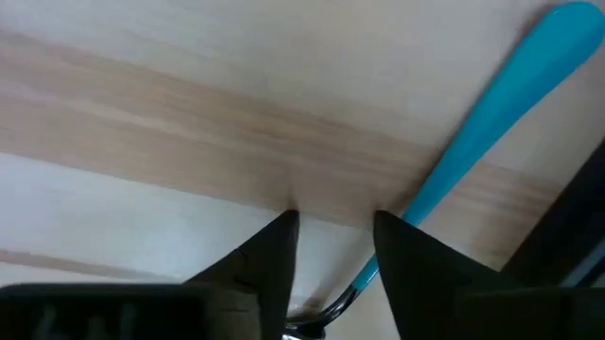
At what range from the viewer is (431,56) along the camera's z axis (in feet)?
0.241

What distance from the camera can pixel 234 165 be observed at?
0.083 metres

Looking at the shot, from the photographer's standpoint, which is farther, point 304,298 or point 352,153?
point 304,298

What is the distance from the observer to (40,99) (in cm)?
6.9

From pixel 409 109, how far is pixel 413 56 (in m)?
0.013

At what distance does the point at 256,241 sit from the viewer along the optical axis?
0.257 feet

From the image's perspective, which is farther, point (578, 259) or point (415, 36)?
point (578, 259)

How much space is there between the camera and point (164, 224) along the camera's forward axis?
89mm

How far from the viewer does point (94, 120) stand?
0.240ft

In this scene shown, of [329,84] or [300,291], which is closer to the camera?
[329,84]

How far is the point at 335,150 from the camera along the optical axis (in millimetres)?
83

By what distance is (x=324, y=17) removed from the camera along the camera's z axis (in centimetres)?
6.7

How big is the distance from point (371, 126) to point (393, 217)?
32 mm

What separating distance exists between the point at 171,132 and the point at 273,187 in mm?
30

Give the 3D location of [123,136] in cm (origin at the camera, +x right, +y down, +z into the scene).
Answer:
(-4.6, -0.9, 7.6)

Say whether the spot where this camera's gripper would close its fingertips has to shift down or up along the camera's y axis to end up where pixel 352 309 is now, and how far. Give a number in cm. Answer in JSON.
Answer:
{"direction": "down", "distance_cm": 3.3}

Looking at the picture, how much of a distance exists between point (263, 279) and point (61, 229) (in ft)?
0.214

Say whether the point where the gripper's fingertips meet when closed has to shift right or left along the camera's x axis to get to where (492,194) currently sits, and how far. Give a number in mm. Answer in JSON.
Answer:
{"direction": "right", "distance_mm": 47}

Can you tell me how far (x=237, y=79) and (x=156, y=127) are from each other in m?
0.024

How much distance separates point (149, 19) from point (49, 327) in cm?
5.9

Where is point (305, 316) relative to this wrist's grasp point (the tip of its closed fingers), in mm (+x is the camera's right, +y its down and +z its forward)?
(-11, 36, 4)

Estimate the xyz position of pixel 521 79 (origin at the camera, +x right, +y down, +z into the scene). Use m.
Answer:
(0.054, -0.023, 0.076)

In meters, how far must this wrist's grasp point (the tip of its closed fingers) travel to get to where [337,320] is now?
0.040

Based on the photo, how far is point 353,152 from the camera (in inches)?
3.29

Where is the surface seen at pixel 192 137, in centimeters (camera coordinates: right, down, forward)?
(-2.9, -0.9, 7.8)
